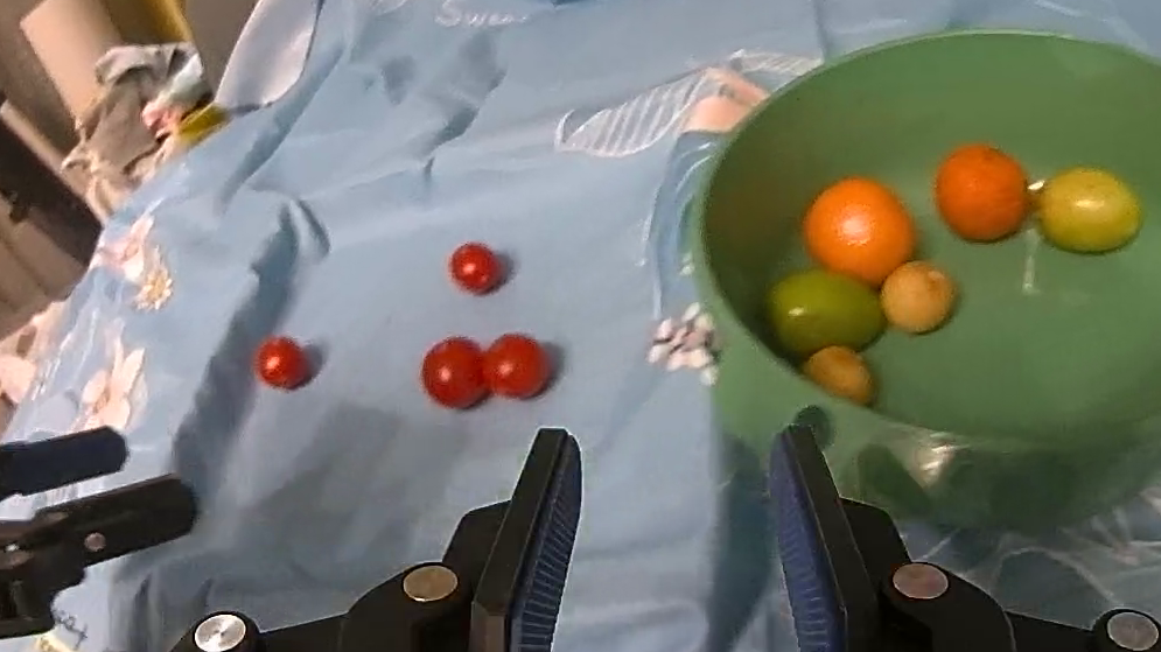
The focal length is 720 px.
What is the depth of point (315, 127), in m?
0.568
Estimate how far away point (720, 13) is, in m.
0.512
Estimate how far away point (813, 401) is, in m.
0.166
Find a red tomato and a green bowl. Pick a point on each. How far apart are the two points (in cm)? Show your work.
Red tomato: at (454, 365), depth ≈ 29.2 cm
Green bowl: at (1070, 376), depth ≈ 23.2 cm
Difference across the image ≈ 23.7 cm
Depth difference = 29.2 - 23.2 = 6.0 cm
Distance = √(difference across the image² + depth difference²) = √(23.7² + 6.0²) = 24.4 cm
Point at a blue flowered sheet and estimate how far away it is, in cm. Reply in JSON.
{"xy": [525, 81], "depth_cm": 50.9}
